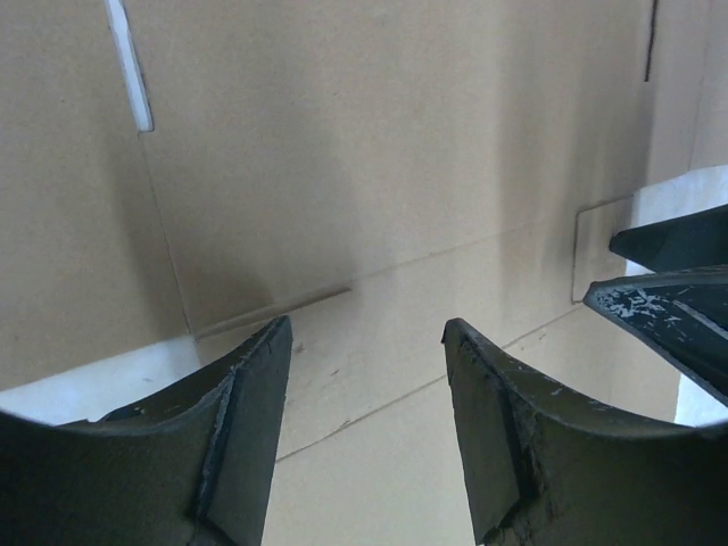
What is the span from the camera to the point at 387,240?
0.173m

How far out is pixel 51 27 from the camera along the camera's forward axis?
4.11 inches

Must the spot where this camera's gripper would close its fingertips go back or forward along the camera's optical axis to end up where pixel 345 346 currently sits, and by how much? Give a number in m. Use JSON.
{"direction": "forward", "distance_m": 0.025}

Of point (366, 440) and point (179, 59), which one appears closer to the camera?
point (179, 59)

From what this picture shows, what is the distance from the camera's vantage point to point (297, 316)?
0.523 ft

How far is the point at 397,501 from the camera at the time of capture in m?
0.214

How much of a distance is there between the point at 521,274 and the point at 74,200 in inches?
7.46

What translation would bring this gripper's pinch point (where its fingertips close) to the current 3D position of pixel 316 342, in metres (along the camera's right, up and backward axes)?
(-0.021, -0.007, -0.018)

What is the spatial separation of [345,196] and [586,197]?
0.495ft

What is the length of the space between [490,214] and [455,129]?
0.044 metres

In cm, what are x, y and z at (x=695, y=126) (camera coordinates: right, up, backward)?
(21.5, 9.7, -28.9)

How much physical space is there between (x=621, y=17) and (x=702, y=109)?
0.118 m

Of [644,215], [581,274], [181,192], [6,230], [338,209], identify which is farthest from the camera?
[644,215]

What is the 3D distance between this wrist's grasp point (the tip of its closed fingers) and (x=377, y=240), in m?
0.039

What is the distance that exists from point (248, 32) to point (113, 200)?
6.2 cm

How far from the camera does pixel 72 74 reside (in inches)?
4.27

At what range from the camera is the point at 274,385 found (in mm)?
127

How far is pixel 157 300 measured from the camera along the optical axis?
132mm

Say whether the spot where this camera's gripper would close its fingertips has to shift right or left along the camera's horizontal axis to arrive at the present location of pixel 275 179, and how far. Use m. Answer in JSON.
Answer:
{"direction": "left", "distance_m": 0.031}

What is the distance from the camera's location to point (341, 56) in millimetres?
145

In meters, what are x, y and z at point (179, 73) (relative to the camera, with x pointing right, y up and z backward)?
(-0.052, 0.055, -0.121)

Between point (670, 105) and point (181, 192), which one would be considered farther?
point (670, 105)

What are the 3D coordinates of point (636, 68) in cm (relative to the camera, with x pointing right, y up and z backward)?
(14.4, 11.1, -23.8)

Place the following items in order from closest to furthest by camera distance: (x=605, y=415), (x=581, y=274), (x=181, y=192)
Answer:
(x=605, y=415), (x=181, y=192), (x=581, y=274)

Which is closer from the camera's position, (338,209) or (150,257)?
(150,257)

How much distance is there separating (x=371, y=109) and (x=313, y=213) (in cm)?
4.2

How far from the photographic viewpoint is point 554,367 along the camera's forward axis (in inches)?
10.35
